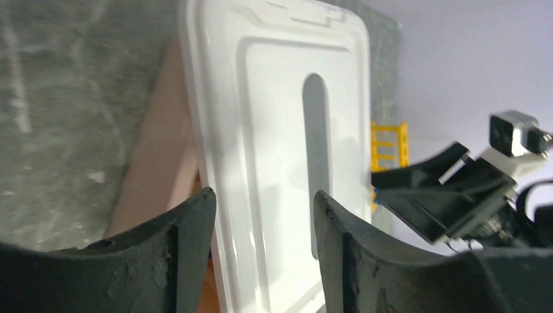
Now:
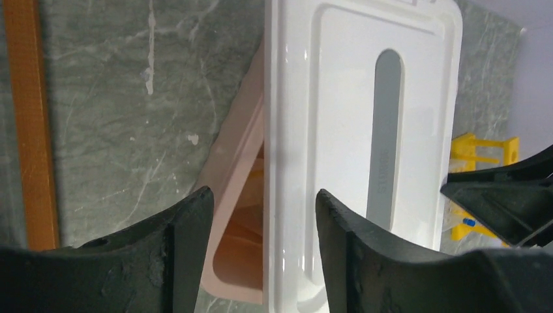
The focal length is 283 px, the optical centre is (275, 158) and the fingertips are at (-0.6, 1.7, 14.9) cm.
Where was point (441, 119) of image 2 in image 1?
[361, 129]
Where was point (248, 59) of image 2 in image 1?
[152, 75]
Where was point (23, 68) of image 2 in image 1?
out of view
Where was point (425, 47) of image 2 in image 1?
[341, 65]
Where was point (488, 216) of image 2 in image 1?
[411, 216]
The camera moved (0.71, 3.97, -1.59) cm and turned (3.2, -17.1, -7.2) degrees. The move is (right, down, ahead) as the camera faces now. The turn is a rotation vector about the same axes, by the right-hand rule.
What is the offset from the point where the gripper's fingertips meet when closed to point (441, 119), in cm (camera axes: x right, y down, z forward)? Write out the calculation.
Match in image 1: (361, 129)
Lens distortion: small
Corrected for the turn = (361, 129) rotated by (-3.2, 17.1, 7.2) degrees = (468, 160)
Disparity in y = 160 − 119 = 41 px
Pixels from centre = 160 − 158 = 2 px
Depth = (focal length × move down − pixels from centre × move ahead) / disparity = (283 × 3.97 − 2 × (-1.59)) / 41 = (1123.51 − (-3.18)) / 41 = 1126.69 / 41 = 27.5 cm
Right of the camera ≈ 16.3 cm
Down from the camera ≈ -3.8 cm
From the fingertips = (right, down, depth) − fingertips = (16.3, -3.8, 27.5) − (-0.6, 1.7, 14.9) = (16.9, -5.5, 12.6) cm
Would the fingertips close on that exact spot? no
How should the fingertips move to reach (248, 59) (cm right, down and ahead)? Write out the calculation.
Match in image 1: (152, 75)
Lens distortion: small
Corrected for the turn = (152, 75) rotated by (-3.2, 17.1, 7.2) degrees = (253, 89)
Disparity in y = 89 − 59 = 30 px
Pixels from centre = 89 − 158 = -69 px
Depth = (focal length × move down − pixels from centre × move ahead) / disparity = (283 × 3.97 − (-69) × (-1.59)) / 30 = (1123.51 − 109.71) / 30 = 1013.8 / 30 = 33.8 cm
Right of the camera = (x − centre x) × depth / focal length = (248 − 275) × 33.8 / 283 = -3.2 cm
Down from the camera = (y − centre y) × depth / focal length = (59 − 158) × 33.8 / 283 = -11.8 cm
From the fingertips = (right, down, depth) − fingertips = (-3.2, -11.8, 33.8) − (-0.6, 1.7, 14.9) = (-2.6, -13.5, 18.9) cm
Would the fingertips close on that exact spot? no
